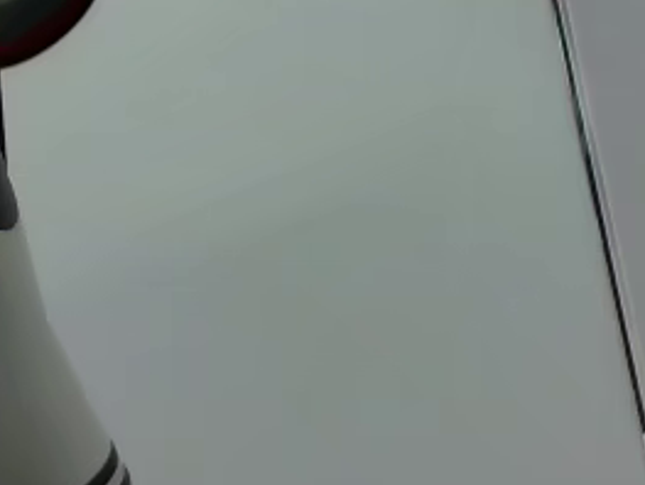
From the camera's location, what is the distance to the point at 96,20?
103.8 centimetres

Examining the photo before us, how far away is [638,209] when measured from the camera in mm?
920

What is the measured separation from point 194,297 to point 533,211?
8.90 inches

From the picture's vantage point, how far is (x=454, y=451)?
2.947 ft

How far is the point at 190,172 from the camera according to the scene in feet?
3.265

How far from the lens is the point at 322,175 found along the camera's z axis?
972 mm

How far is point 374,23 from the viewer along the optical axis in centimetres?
99.1

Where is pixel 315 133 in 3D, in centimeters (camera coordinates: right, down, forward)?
(-0.5, -7.2, 98.1)

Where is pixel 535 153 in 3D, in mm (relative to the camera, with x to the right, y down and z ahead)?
(135, -57, 943)

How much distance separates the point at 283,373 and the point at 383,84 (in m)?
0.202

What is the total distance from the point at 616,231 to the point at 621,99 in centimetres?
8.8

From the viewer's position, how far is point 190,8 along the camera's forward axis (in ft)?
3.362

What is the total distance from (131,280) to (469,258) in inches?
8.91

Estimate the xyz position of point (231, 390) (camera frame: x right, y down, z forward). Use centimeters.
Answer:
(-5.8, 9.5, 94.7)

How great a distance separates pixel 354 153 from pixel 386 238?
0.063 metres

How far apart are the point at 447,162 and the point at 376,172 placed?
47 mm

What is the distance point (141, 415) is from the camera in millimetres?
958

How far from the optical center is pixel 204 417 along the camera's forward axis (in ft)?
3.107
